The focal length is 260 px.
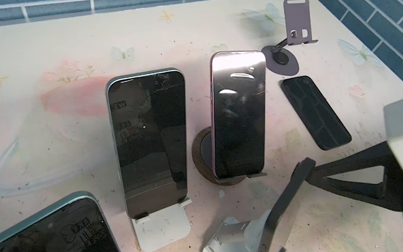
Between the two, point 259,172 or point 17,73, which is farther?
point 17,73

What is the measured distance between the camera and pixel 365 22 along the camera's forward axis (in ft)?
2.311

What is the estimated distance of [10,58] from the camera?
0.390m

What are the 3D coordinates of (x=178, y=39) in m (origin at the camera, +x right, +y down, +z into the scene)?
(-0.048, -0.158, 0.504)

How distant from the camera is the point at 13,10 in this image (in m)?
0.446

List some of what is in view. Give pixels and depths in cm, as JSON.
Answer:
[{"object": "dark round stand", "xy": [202, 153], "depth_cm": 37.4}]

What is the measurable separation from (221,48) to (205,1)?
143 millimetres

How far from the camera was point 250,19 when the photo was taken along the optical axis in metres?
0.601

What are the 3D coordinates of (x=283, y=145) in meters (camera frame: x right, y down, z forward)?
(0.132, 0.032, 0.429)

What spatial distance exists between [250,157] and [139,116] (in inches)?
6.55

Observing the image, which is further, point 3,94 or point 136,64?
point 136,64

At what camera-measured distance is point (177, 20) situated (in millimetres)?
534

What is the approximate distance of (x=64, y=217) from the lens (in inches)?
5.85

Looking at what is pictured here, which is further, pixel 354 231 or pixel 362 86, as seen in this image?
pixel 362 86

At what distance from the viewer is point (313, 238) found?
0.361 meters

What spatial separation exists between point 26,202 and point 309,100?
47.0 centimetres

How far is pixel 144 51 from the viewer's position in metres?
0.467

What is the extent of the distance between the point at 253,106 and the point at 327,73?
13.00 inches
